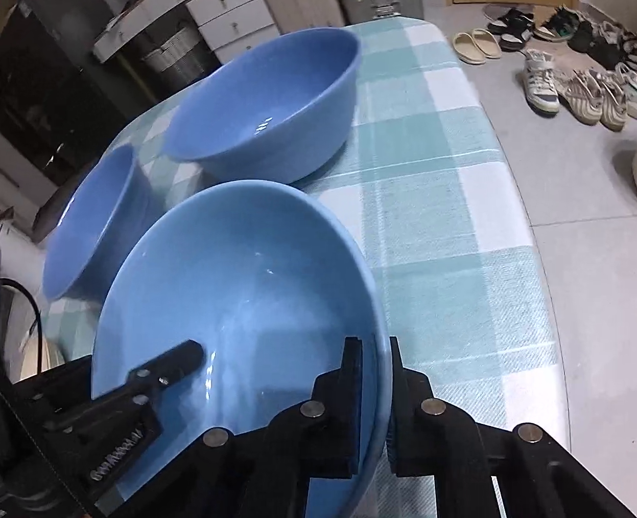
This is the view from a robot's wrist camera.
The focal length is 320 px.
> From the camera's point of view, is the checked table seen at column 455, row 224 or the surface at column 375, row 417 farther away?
the checked table seen at column 455, row 224
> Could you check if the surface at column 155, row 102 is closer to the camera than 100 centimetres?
no
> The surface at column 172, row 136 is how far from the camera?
22.2 centimetres
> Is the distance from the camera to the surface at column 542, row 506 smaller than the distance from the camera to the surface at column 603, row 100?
yes
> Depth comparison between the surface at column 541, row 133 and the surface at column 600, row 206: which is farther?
the surface at column 541, row 133
